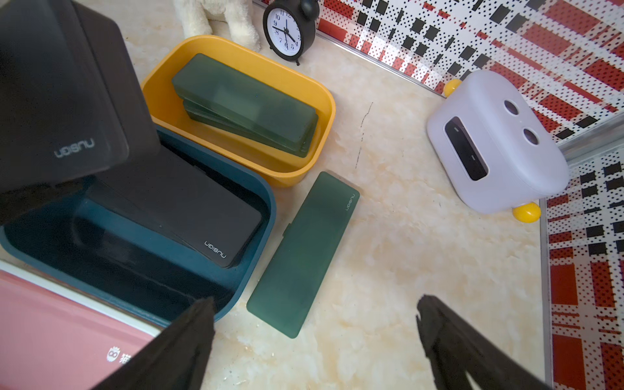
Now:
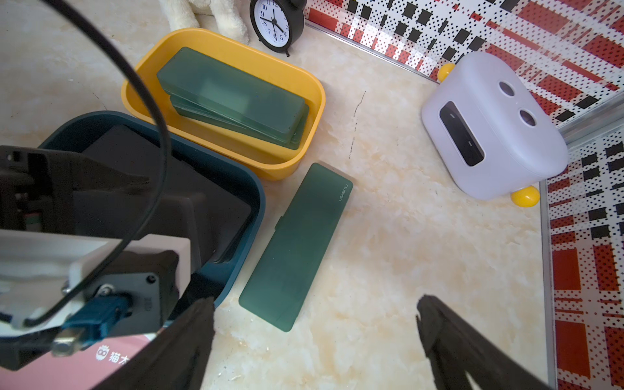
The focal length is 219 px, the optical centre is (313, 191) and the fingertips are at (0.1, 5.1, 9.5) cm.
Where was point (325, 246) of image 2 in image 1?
[331, 254]
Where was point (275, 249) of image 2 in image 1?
[282, 256]
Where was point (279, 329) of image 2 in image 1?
[285, 335]
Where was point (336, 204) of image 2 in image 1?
[343, 213]
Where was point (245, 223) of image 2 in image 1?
[255, 229]
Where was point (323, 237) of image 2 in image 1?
[329, 245]
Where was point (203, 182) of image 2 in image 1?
[214, 186]
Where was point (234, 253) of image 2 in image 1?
[242, 258]
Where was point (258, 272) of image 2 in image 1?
[266, 278]
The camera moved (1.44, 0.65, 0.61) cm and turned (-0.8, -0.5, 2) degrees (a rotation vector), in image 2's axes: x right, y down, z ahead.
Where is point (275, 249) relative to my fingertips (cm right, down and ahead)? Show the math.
Same point in image 1: (282, 256)
Lens distortion: small, but non-square pixels can throw off triangulation
Depth ≈ 27.4 cm
Right of the camera ≈ -4.9 cm
Down from the camera ≈ 6.8 cm
From the fingertips = (right, down, depth) - fingertips = (-4.9, 6.8, 27.4) - (0.1, 5.1, 9.5) = (-5.0, 1.7, 17.9) cm
Would closing now pinch that exact spot? no
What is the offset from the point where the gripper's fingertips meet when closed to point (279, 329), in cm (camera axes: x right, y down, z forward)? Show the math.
Same point in image 1: (285, 335)
Lens distortion: small
Corrected for the turn = (285, 335) rotated by (0.8, 0.5, -2) degrees = (292, 331)
Disparity in x = 292 - 279 = 13 px
Pixels from centre = 292 - 313 = -21 px
Depth = (focal length · move right - pixels from centre · move ahead) / disparity = (219 · 1.44 - (-21) · 0.61) / 13 = (315.36 - (-12.81)) / 13 = 328.17 / 13 = 25.2 cm
Right of the camera ≈ -4.0 cm
Down from the camera ≈ 14.8 cm
From the fingertips = (right, down, depth) - fingertips = (-4.0, 14.8, 25.2) - (0.1, 5.1, 9.5) = (-4.1, 9.7, 15.7) cm
Would closing now pinch that exact spot? no
